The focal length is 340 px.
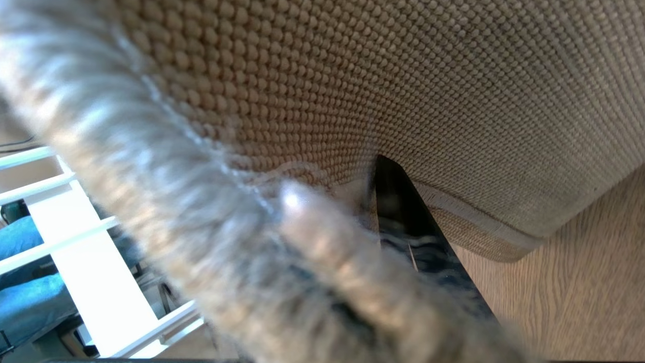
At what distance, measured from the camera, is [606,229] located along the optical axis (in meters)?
0.315

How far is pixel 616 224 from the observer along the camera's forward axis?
12.12 inches

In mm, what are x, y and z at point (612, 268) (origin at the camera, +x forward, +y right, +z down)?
(325, 284, 85)

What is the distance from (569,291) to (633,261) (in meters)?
0.074

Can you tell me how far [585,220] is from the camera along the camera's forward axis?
0.325 m

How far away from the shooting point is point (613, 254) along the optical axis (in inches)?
12.56

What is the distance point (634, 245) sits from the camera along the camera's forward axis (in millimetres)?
304

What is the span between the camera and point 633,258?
308 millimetres

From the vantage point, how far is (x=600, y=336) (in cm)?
36.0

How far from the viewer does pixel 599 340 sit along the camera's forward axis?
36.2 cm

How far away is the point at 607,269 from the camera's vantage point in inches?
12.92

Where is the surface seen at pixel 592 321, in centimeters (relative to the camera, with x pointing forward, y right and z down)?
(36.0, 29.3, 15.2)

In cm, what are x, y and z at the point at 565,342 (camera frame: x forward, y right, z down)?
(39.3, 28.9, 19.1)
